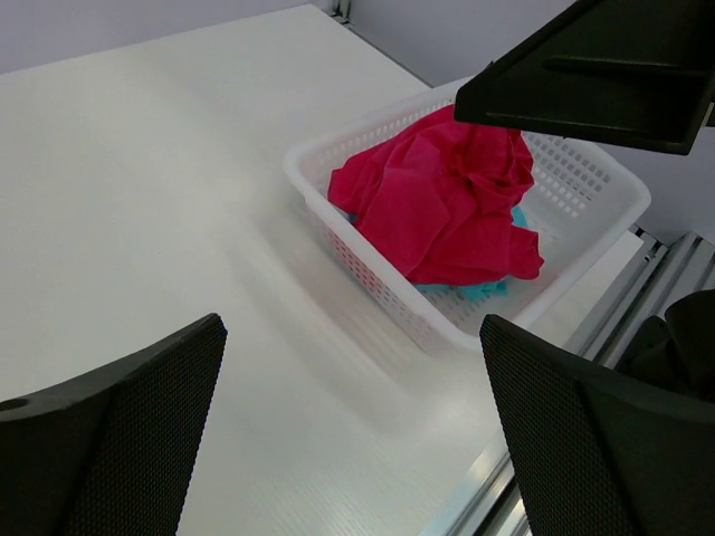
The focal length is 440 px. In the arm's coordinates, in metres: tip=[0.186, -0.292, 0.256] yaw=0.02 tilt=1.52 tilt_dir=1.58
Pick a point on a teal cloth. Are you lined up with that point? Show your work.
Teal cloth: pixel (480, 290)
Spot straight below the gripper: (292, 481)
Error right in the picture ≈ 0.180 m
Error up in the picture ≈ 0.191 m
Picture right, in the arm's axes = (cos(yaw), sin(yaw)) = (cos(0.02), sin(0.02)) = (1.000, 0.020)
Picture up, in the arm's axes = (-sin(yaw), cos(yaw)) = (-0.020, 1.000)
Move = error right × picture right + error up × picture up = 0.180 × (1.000, 0.020) + 0.191 × (-0.020, 1.000) = (0.176, 0.195) m
New position = tip + move = (0.186, -0.292) + (0.176, 0.195) = (0.362, -0.097) m
Distance to move = √(0.176² + 0.195²) = 0.263 m
Lined up (within 0.02 m)? 0.263 ≥ 0.02, so no
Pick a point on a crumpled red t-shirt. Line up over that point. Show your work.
Crumpled red t-shirt: pixel (447, 200)
Spot straight below the gripper: (292, 481)
Error right in the picture ≈ 0.111 m
Error up in the picture ≈ 0.223 m
Picture right, in the arm's axes = (cos(yaw), sin(yaw)) = (cos(0.02), sin(0.02)) = (1.000, 0.020)
Picture up, in the arm's axes = (-sin(yaw), cos(yaw)) = (-0.020, 1.000)
Move = error right × picture right + error up × picture up = 0.111 × (1.000, 0.020) + 0.223 × (-0.020, 1.000) = (0.107, 0.225) m
New position = tip + move = (0.186, -0.292) + (0.107, 0.225) = (0.293, -0.067) m
Distance to move = √(0.107² + 0.225²) = 0.249 m
Lined up before the move (within 0.02 m)? 0.249 ≥ 0.02, so no
